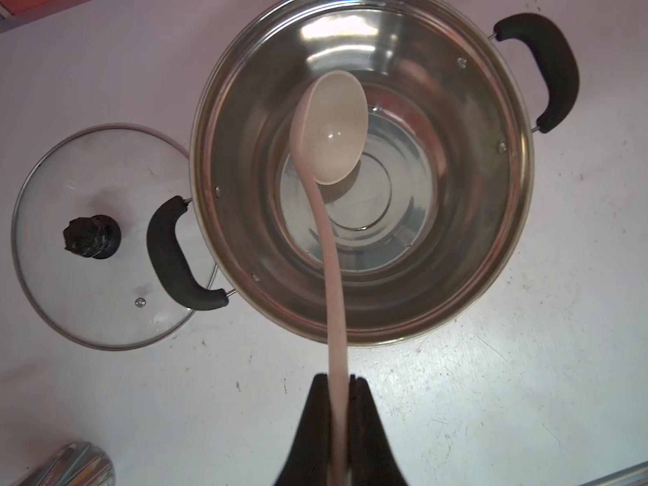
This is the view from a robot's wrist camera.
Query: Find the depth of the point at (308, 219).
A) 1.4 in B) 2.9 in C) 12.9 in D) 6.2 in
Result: C
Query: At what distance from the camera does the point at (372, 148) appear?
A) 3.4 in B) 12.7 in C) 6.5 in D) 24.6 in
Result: B
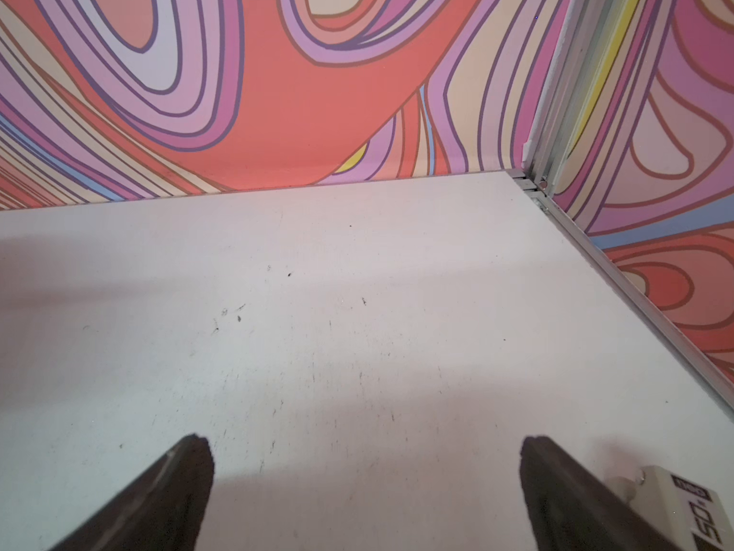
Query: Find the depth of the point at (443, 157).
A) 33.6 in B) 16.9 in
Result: B
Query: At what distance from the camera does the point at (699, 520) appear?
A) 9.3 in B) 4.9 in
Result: B
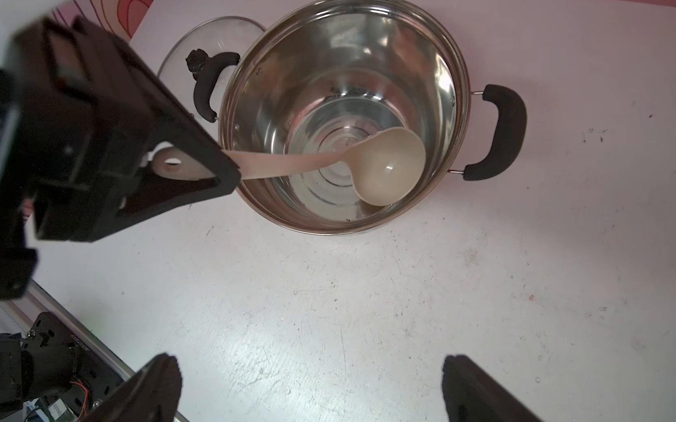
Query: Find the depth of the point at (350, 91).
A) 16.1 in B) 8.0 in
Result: A
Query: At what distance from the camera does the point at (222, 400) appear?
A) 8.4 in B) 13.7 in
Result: B
